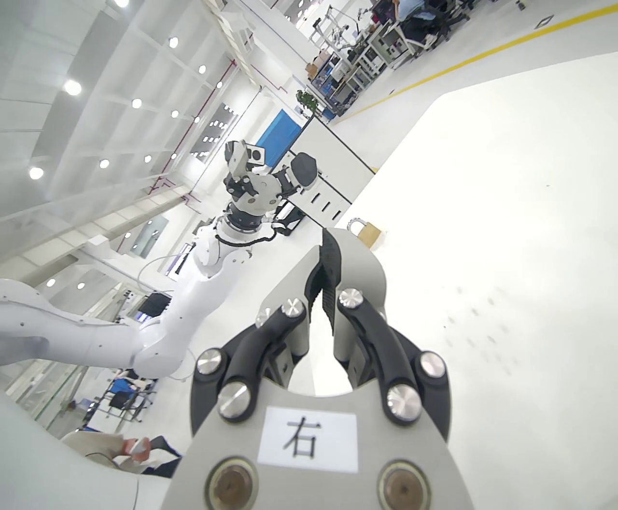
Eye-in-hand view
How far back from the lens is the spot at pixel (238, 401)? 5.8 cm.
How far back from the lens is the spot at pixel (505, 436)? 14.0 cm.
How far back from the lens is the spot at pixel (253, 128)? 529.2 cm.
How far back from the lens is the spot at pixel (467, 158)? 32.9 cm.
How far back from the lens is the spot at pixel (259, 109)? 528.8 cm.
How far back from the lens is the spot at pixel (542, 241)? 19.0 cm.
